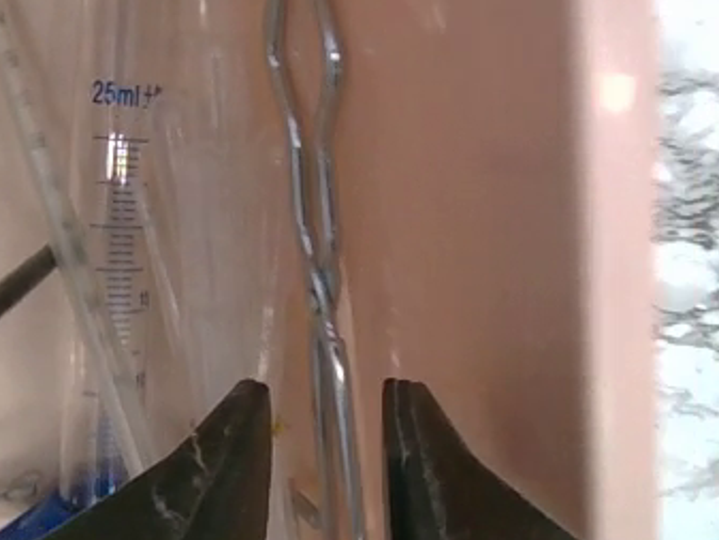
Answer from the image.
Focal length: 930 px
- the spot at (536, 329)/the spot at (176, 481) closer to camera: spot at (176, 481)
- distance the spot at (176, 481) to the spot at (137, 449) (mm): 140
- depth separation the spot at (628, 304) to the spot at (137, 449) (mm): 117
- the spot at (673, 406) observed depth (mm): 309
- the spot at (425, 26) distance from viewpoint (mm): 143
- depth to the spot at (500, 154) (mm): 127
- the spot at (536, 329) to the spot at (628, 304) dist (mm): 16
